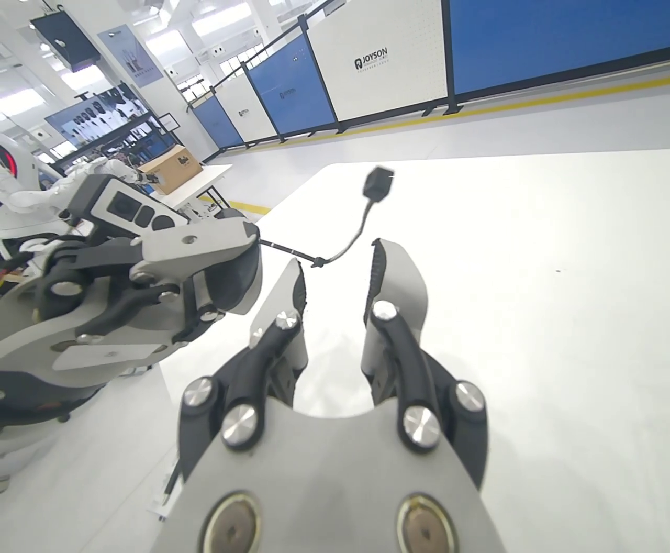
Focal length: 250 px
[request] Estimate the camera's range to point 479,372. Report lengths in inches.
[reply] 7.9
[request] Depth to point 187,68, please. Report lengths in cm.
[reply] 418.9
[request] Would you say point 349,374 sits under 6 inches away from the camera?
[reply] no
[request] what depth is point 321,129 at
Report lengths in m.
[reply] 3.164
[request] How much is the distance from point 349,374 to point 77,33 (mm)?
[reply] 6192
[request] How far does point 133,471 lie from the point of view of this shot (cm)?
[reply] 100.4
